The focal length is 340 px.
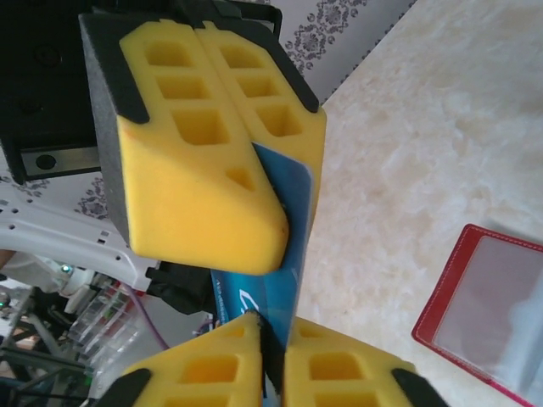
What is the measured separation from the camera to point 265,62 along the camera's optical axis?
91mm

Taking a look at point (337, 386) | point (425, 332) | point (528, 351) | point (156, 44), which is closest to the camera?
point (337, 386)

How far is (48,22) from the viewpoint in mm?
90

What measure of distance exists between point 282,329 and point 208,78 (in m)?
0.060

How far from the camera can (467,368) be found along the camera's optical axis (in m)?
0.229

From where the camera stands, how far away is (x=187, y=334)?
56.8 centimetres

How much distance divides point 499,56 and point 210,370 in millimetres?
437

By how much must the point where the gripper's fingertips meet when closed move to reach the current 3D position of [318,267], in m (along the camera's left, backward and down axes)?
(-0.057, -0.320, 0.039)

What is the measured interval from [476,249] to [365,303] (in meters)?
0.120

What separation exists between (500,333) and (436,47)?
1.253ft

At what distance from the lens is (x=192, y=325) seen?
1.884ft

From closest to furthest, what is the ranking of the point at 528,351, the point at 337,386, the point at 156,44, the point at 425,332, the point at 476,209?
the point at 337,386
the point at 156,44
the point at 528,351
the point at 425,332
the point at 476,209

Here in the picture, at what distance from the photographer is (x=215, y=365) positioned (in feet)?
0.230

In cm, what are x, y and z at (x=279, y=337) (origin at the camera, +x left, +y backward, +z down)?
(-0.2, -7.5, 3.0)

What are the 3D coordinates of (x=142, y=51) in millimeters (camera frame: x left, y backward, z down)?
(30, -76, -36)

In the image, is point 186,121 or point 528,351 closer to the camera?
point 186,121

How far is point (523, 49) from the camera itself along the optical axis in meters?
0.341

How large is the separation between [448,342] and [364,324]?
9.1 cm

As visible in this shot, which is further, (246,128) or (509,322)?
(509,322)

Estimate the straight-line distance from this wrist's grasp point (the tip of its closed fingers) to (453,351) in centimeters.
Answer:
20.8

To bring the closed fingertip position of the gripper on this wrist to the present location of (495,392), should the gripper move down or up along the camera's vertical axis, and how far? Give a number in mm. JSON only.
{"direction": "down", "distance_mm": 90}

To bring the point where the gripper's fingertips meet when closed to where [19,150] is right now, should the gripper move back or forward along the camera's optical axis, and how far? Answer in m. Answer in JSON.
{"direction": "forward", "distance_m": 0.018}

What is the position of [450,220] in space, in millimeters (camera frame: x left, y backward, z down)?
(-167, -309, 12)

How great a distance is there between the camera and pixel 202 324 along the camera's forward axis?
1.790 ft

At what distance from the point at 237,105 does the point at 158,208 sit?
3.0 centimetres

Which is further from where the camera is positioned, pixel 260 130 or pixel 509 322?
pixel 509 322

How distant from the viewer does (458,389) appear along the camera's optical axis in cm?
23.9
